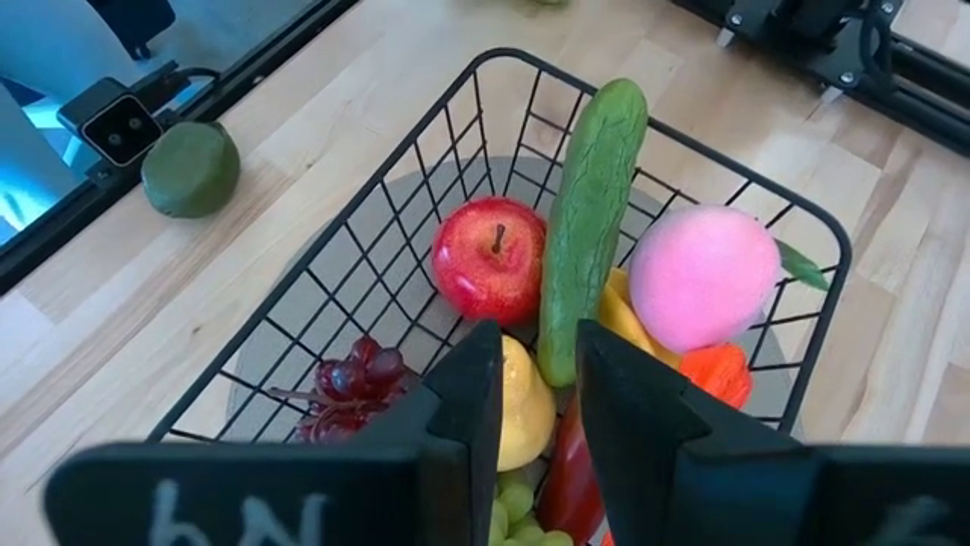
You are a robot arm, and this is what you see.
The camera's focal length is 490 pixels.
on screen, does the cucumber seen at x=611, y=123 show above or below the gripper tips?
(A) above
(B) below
(A) above
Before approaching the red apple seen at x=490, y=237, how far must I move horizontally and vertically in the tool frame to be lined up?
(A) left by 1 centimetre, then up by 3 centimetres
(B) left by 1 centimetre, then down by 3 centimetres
(B) left by 1 centimetre, then down by 3 centimetres
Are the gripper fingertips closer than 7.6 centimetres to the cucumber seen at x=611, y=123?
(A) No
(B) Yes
(A) No
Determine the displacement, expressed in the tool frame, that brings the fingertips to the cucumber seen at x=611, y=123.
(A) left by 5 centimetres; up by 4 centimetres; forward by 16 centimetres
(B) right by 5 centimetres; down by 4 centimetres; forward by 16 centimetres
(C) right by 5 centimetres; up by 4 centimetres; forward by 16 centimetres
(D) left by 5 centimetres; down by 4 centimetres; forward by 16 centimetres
(C) right by 5 centimetres; up by 4 centimetres; forward by 16 centimetres
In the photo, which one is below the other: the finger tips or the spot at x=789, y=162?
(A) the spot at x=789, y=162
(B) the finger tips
(B) the finger tips
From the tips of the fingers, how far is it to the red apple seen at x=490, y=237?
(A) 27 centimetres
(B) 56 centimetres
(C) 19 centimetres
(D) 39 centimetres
(C) 19 centimetres
